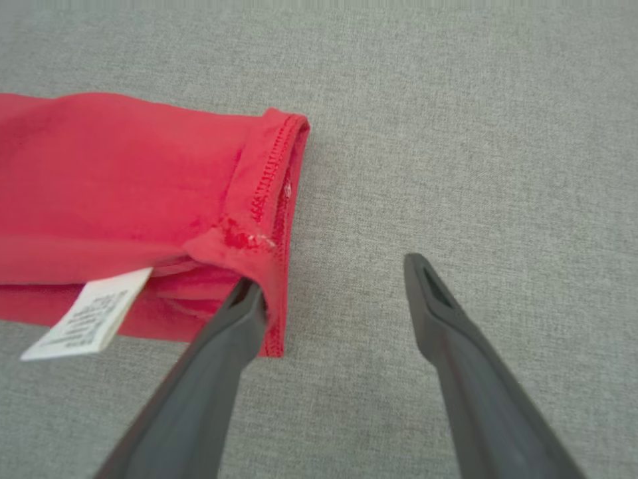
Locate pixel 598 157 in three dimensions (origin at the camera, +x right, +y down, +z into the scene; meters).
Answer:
(0.159, -0.047, 0.179)

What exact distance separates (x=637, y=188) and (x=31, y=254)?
300 millimetres

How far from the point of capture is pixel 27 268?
13.3 centimetres

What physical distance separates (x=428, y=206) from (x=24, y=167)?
0.201 m

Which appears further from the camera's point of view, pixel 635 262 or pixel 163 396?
pixel 635 262

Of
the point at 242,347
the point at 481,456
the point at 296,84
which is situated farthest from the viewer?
the point at 296,84

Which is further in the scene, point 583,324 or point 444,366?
point 583,324

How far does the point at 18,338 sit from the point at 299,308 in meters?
0.137

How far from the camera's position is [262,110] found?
0.620ft

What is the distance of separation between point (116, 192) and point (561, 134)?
23.9 centimetres

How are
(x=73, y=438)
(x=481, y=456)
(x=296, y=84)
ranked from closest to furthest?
(x=481, y=456) < (x=73, y=438) < (x=296, y=84)

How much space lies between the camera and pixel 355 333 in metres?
0.149

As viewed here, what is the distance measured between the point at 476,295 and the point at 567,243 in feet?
0.191

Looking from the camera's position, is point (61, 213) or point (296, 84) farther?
point (296, 84)

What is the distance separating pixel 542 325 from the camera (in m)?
0.148

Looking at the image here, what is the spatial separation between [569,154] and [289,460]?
21.3 cm

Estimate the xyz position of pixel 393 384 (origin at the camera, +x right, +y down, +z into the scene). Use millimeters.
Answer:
(33, 63, 142)

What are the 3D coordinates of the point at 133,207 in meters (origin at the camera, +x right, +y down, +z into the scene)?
(-0.084, -0.014, 0.149)

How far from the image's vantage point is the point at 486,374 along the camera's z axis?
6.6 cm

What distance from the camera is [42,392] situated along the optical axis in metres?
0.149

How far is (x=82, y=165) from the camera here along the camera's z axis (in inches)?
6.12

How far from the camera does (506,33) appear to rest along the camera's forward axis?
8.39 inches

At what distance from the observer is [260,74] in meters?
0.199
